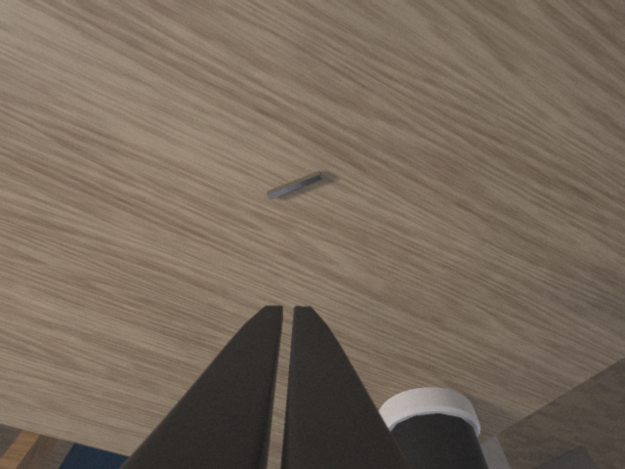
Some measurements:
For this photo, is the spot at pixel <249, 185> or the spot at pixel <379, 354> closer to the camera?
It's the spot at pixel <249, 185>.
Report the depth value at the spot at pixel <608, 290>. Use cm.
Somewhere near 21.8 cm.
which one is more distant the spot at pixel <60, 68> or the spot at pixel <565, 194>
It would be the spot at pixel <565, 194>.
